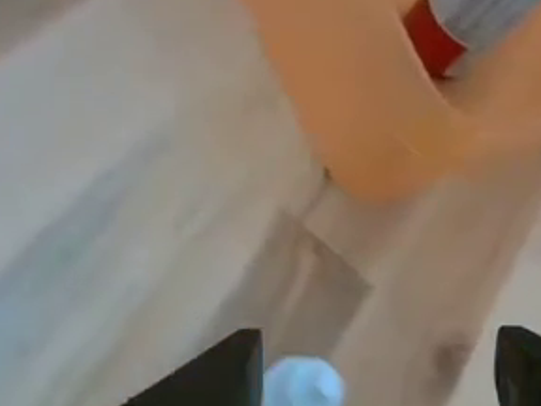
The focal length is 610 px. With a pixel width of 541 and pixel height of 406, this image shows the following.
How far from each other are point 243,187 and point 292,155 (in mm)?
23

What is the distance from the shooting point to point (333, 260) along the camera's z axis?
203 mm

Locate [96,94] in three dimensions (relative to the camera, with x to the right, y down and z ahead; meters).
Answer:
(-0.053, -0.033, 0.196)

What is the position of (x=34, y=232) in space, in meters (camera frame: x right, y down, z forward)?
(-0.064, 0.008, 0.173)

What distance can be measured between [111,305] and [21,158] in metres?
0.049

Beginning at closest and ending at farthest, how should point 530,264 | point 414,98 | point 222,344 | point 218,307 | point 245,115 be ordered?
point 222,344, point 414,98, point 218,307, point 245,115, point 530,264

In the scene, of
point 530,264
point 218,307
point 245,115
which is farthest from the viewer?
point 530,264

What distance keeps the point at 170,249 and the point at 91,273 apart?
24mm

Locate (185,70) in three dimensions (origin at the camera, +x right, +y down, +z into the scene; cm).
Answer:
(-2.8, -4.4, 21.2)

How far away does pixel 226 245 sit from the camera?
191 mm

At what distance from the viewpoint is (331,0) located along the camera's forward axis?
17.9cm

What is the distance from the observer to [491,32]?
0.739 feet

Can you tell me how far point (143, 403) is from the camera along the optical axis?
0.075 meters

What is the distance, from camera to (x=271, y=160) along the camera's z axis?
0.210 metres

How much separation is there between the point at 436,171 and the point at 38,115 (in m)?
0.120

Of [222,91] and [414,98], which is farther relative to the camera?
[222,91]

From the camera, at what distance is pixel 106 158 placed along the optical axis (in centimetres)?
18.9

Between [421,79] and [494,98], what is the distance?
0.415 ft

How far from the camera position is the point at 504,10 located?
21.4 cm

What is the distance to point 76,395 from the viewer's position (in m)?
0.159

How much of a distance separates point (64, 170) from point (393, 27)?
0.101 meters

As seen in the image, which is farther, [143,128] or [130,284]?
[143,128]

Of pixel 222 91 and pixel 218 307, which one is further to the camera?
pixel 222 91
